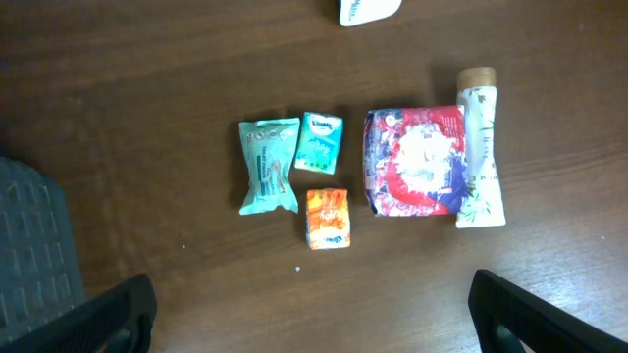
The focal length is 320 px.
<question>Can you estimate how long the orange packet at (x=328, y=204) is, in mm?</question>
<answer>75</answer>
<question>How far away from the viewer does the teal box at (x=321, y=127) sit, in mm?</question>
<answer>414</answer>
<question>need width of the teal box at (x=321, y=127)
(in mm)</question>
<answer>51</answer>
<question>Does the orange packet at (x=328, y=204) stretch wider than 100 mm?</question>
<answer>no</answer>
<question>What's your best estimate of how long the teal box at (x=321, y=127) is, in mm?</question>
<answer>76</answer>
